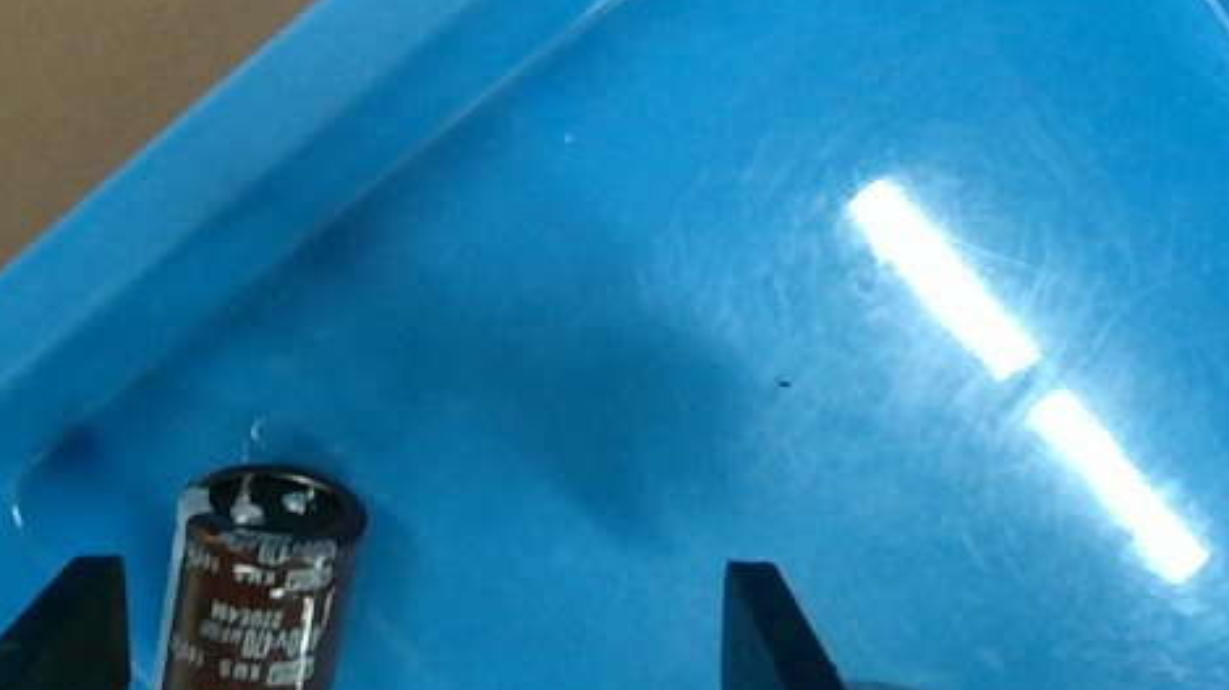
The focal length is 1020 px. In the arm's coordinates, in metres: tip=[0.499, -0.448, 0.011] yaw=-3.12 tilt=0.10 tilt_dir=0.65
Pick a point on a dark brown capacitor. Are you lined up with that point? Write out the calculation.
Dark brown capacitor: pixel (268, 534)
Going straight down, the gripper lands at: (438, 570)
Gap right in the image ≈ -0.023 m
Gap up in the image ≈ 0.017 m
Image right, in the arm's axes = (cos(yaw), sin(yaw)) = (cos(-3.12), sin(-3.12)) = (-1.000, -0.022)
Image up, in the arm's axes = (-sin(yaw), cos(yaw)) = (0.022, -1.000)
Move = gap right × image right + gap up × image up = -0.023 × (-1.000, -0.022) + 0.017 × (0.022, -1.000) = (0.023, -0.016) m
Goal = tip + move = (0.499, -0.448) + (0.023, -0.016) = (0.522, -0.464) m
Distance to move = √(0.023² + (-0.016)²) = 0.028 m
Lined up (within 0.02 m)? 0.028 ≥ 0.02, so no
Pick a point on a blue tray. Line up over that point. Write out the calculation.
Blue tray: pixel (798, 176)
Going straight down, the gripper lands at: (438, 570)
Gap right in the image ≈ 0.061 m
Gap up in the image ≈ 0.070 m
Image right, in the arm's axes = (cos(yaw), sin(yaw)) = (cos(-3.12), sin(-3.12)) = (-1.000, -0.022)
Image up, in the arm's axes = (-sin(yaw), cos(yaw)) = (0.022, -1.000)
Move = gap right × image right + gap up × image up = 0.061 × (-1.000, -0.022) + 0.070 × (0.022, -1.000) = (-0.059, -0.071) m
Goal = tip + move = (0.499, -0.448) + (-0.059, -0.071) = (0.440, -0.519) m
Distance to move = √((-0.059)² + (-0.071)²) = 0.092 m
Lined up to begin with (within 0.02 m)? 0.092 ≥ 0.02, so no
